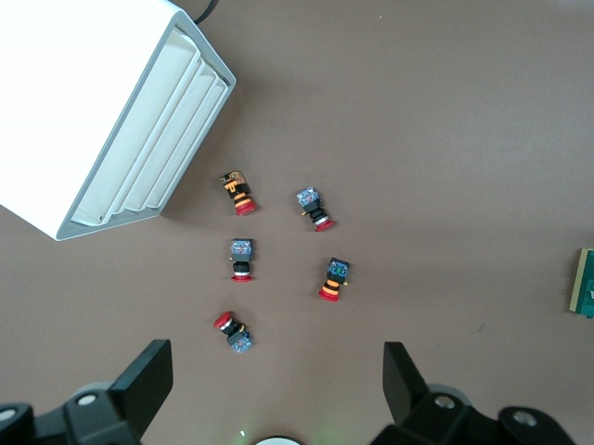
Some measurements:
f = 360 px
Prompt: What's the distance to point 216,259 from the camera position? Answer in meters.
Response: 0.680 m

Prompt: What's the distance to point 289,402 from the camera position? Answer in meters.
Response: 0.717 m

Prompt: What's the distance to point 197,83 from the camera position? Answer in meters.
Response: 0.510 m

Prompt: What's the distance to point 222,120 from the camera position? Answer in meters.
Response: 0.644 m

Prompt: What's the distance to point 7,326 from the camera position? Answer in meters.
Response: 0.708 m

